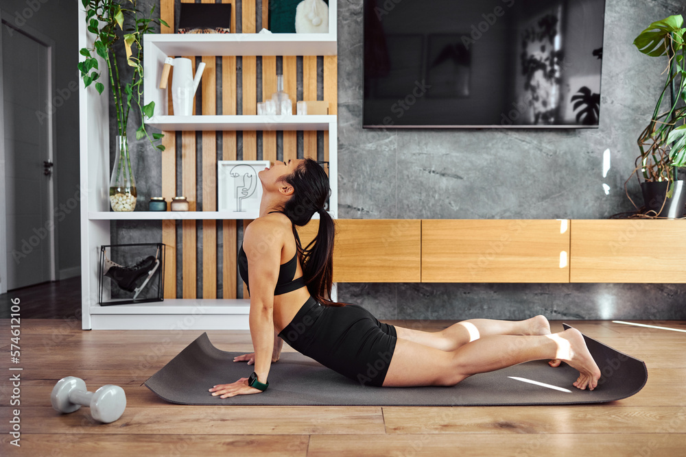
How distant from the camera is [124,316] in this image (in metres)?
2.58

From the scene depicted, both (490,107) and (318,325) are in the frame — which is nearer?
(318,325)

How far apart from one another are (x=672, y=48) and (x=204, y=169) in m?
2.88

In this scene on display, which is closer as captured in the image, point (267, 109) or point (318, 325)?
point (318, 325)

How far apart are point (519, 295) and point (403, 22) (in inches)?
74.9

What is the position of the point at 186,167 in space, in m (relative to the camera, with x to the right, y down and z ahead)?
(-1.01, -0.39, 2.89)

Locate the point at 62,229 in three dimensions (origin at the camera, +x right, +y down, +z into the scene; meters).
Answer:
(-2.87, 0.01, 4.58)

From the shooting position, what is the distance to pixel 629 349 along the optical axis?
2.18m

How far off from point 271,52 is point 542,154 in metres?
1.85

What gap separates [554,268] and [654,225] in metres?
0.61

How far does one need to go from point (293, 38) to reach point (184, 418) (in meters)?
2.08

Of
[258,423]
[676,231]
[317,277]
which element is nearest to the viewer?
[258,423]

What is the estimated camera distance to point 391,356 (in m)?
1.50

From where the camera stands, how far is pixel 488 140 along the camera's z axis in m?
2.91

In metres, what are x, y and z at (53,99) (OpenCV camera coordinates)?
(-2.86, -1.27, 4.41)

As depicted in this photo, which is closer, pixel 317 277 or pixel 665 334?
pixel 317 277

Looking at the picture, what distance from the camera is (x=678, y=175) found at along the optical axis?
289cm

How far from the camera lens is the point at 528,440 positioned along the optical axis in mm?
1206

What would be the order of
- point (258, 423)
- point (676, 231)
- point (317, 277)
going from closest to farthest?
point (258, 423) → point (317, 277) → point (676, 231)

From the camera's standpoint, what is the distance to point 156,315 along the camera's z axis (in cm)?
259

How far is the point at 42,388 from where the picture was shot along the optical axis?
5.25 feet

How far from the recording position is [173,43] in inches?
104

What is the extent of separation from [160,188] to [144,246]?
399 mm
